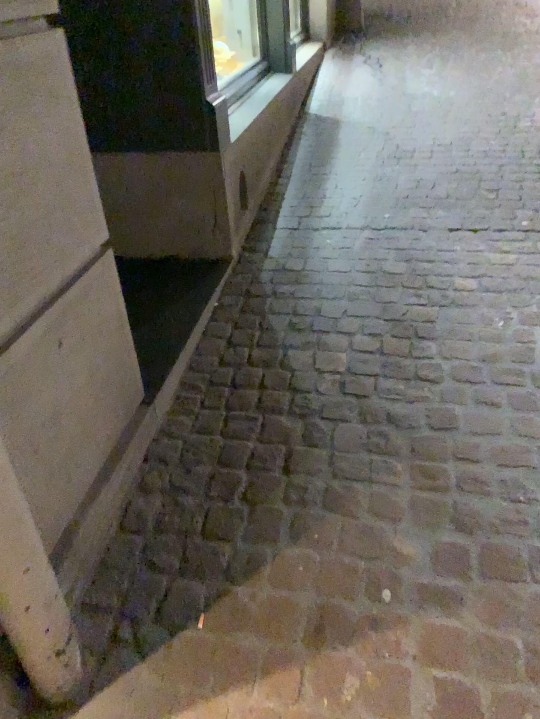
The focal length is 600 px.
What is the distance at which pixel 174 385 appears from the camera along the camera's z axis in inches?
74.6

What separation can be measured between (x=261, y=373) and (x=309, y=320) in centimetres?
35

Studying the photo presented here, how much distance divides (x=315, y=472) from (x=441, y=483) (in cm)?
33

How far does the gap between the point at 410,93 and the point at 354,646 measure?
437 cm

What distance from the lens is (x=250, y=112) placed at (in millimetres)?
3270

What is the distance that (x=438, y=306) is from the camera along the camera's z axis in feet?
7.29

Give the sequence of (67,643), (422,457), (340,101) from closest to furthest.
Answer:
1. (67,643)
2. (422,457)
3. (340,101)

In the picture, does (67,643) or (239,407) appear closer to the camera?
(67,643)

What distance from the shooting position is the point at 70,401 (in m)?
1.31

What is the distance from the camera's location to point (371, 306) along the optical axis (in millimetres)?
2254

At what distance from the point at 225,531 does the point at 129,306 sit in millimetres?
1091

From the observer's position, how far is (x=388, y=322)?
2152 millimetres

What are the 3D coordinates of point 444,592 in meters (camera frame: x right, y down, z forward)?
(0.38, 0.53, 1.30)

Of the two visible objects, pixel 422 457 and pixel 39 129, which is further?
pixel 422 457

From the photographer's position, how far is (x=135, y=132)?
7.79ft

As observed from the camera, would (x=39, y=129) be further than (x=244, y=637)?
No

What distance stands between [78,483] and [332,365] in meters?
0.91

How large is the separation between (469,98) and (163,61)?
9.79ft

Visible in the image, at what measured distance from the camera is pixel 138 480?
1.61 m

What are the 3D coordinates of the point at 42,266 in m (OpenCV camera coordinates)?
(-0.45, -0.17, 1.17)

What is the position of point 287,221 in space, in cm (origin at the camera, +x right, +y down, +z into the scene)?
(9, -64, 294)

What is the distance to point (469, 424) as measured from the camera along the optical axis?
1.71 metres

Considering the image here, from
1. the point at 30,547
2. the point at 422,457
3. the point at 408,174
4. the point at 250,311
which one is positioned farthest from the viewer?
the point at 408,174
